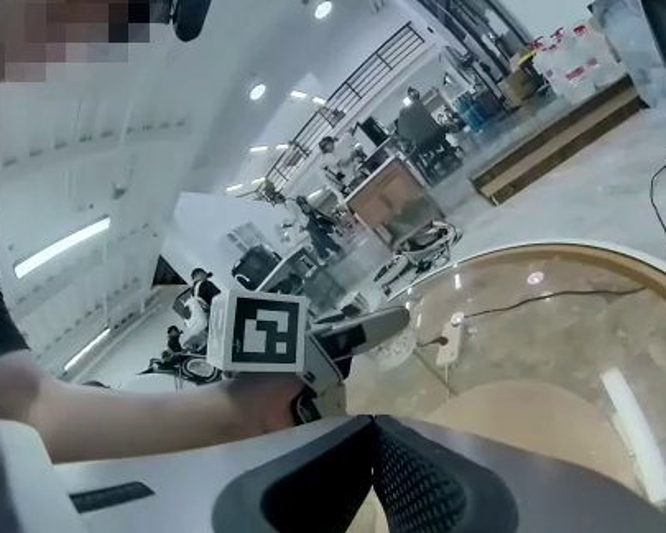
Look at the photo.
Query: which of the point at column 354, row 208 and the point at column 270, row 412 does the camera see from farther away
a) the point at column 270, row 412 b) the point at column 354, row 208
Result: b
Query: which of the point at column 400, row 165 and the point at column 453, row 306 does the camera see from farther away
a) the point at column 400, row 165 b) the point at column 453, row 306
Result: a
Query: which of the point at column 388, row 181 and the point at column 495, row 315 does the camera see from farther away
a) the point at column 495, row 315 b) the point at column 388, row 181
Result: b
